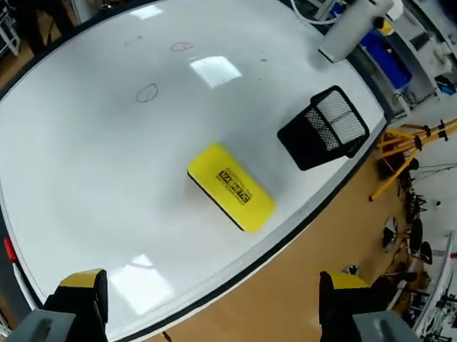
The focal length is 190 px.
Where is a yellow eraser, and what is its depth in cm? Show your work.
Location: (215, 170)
Edges: (200, 154), (264, 222)
Span in the image = √((264 - 200)² + (222 - 154)²) = 93 px
Actual span ≈ 10.8 cm
Depth = focal length × actual span / span in the image = 190 × 10.8 / 93 = 22.1 cm
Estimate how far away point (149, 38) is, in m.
0.254
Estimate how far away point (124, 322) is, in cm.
19.7
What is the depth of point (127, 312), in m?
0.200
